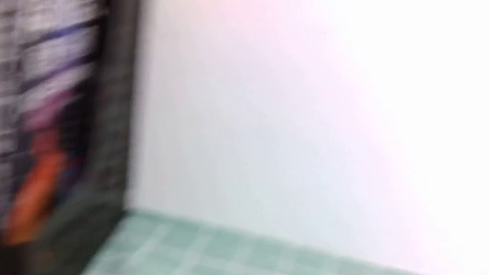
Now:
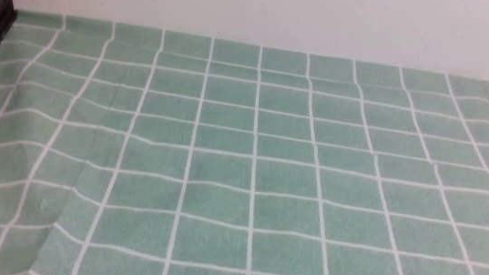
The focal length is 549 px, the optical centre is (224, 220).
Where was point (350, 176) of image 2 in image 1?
out of view
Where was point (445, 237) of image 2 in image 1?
out of view
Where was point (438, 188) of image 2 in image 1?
out of view
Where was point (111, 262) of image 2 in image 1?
out of view
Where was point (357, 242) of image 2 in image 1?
out of view
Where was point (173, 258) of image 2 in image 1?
out of view
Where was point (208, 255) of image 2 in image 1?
out of view
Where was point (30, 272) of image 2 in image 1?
out of view
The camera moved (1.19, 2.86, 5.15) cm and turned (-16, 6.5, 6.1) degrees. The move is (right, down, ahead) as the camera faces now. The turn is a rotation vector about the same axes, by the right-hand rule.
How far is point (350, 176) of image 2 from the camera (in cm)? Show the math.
Match in image 1: out of view, so can't triangulate
Depth by eye ≈ 42.7 cm
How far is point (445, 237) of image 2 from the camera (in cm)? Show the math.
Match in image 1: out of view, so can't triangulate
Depth by eye ≈ 39.0 cm
